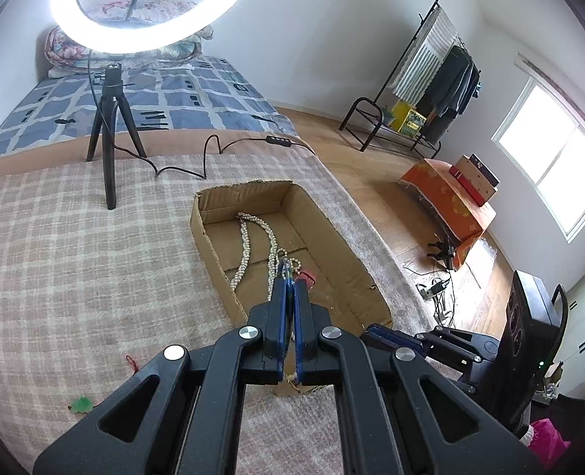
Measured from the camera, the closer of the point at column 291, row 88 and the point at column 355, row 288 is the point at column 355, row 288.
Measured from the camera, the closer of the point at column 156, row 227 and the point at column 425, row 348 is the point at column 425, row 348.
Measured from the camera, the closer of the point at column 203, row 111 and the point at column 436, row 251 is the point at column 203, row 111.
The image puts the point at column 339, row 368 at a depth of 67 mm.
